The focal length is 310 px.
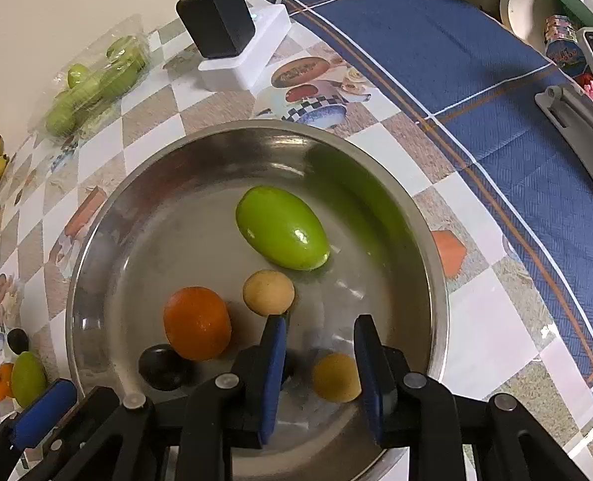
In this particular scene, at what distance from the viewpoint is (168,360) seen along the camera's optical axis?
0.153m

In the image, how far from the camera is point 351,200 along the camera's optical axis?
0.166 metres

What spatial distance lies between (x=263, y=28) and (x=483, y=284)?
0.271 meters

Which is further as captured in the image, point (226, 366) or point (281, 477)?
point (226, 366)

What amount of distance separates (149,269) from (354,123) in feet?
0.577

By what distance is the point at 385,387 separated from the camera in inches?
2.92

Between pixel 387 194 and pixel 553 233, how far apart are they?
0.389 feet

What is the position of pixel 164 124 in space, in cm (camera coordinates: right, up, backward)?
(-12.4, 10.7, -24.9)

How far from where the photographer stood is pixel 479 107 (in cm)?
18.6

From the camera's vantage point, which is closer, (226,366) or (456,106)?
(226,366)

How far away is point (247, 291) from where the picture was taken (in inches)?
5.98

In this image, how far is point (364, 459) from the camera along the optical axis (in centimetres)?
10.7

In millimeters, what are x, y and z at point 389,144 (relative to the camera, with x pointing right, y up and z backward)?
(61, 64, -188)

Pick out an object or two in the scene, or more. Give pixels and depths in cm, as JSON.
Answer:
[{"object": "yellow fruit", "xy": [335, 377], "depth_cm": 13.0}]

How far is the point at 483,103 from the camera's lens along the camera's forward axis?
186 millimetres

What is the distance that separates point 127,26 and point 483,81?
437mm

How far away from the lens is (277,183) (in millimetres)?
190

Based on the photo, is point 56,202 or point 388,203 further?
point 56,202
